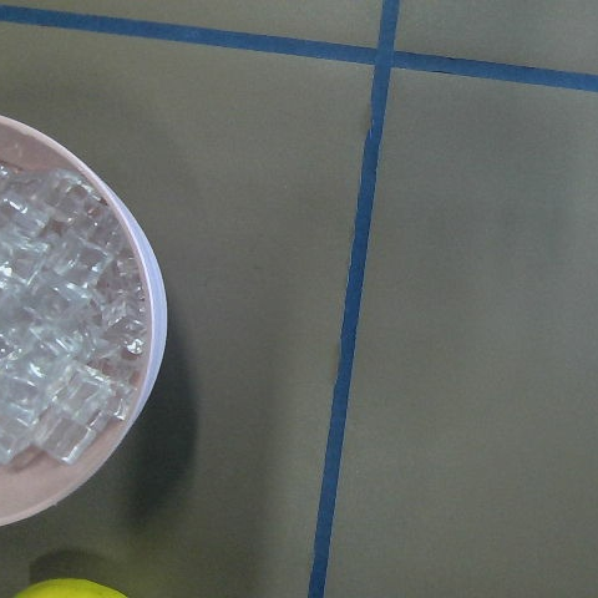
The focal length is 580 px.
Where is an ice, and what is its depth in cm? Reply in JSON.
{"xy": [57, 317], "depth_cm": 31.6}
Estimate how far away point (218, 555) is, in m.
0.372
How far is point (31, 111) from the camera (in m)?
0.361
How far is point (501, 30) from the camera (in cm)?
35.7
